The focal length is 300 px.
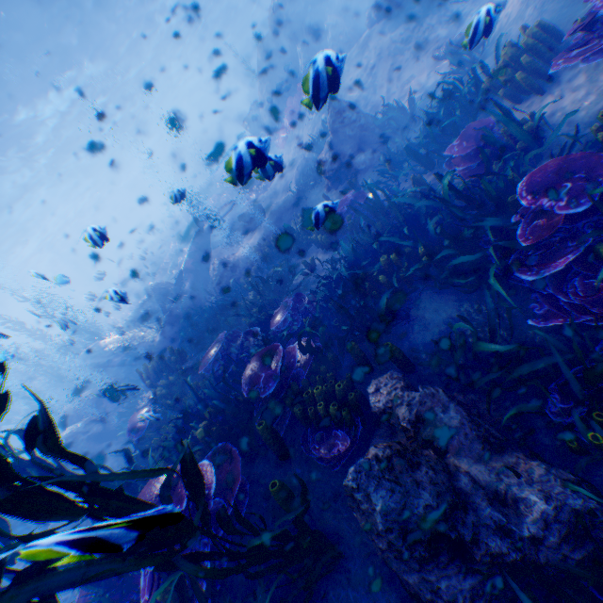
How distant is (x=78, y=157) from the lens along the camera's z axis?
2930 centimetres

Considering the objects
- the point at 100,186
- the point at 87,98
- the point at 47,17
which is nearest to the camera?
the point at 47,17

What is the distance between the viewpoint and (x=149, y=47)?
82.4 ft

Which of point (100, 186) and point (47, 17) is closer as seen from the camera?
point (47, 17)

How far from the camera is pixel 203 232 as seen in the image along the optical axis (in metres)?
16.2

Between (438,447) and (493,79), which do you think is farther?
(493,79)

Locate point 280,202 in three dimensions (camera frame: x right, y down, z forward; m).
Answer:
(-0.94, -4.39, 13.32)

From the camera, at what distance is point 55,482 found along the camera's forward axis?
1.83 m

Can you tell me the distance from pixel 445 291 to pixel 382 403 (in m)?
2.43

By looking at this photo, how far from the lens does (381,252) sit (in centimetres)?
624

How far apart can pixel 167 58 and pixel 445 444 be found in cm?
4062

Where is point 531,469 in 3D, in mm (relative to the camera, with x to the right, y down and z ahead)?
(1913, 1397, 2504)

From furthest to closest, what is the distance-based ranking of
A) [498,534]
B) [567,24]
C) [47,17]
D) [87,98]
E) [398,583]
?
[87,98]
[47,17]
[567,24]
[398,583]
[498,534]

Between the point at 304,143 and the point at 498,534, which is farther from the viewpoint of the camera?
the point at 304,143

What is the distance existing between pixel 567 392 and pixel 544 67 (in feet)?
19.9

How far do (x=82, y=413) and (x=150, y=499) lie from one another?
13157 mm

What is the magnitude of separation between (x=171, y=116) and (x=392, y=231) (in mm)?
58628

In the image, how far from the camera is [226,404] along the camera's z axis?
505 centimetres

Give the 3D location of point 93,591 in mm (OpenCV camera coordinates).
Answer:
(-2850, 3975, 4137)

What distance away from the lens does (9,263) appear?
34.5 m

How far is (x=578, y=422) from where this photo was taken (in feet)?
8.64

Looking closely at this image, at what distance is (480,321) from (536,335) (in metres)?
0.71

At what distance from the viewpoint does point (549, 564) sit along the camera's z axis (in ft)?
7.07
